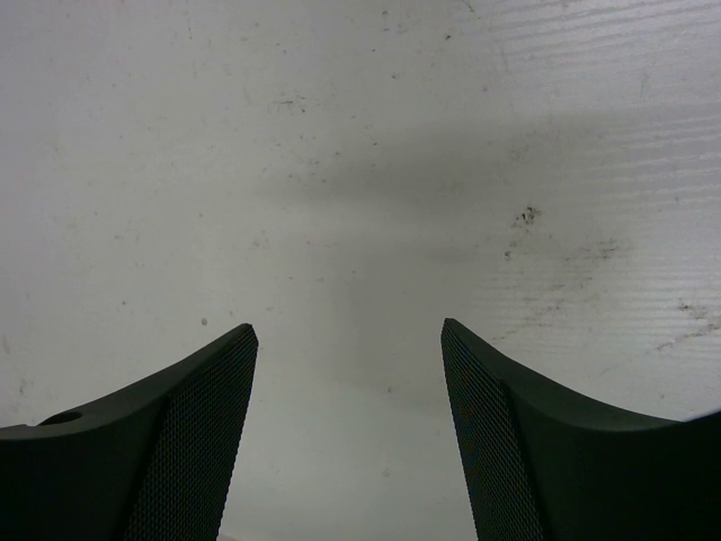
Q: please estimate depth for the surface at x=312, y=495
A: Depth: 29.7 cm.
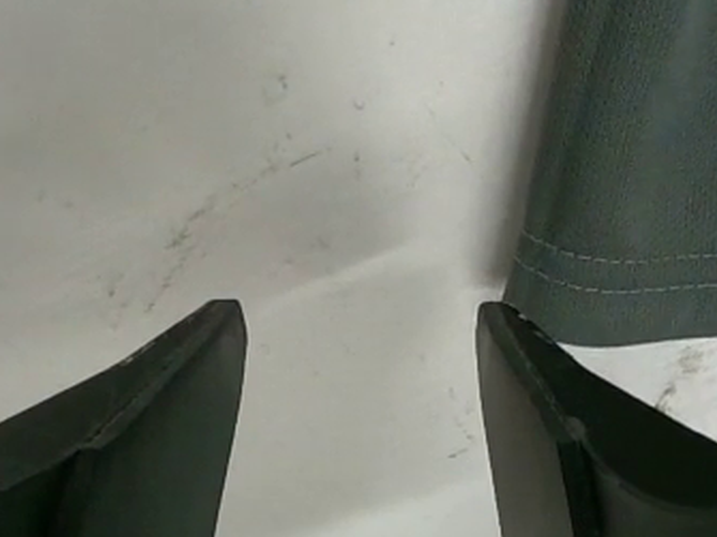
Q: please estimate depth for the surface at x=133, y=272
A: Depth: 17.3 cm.
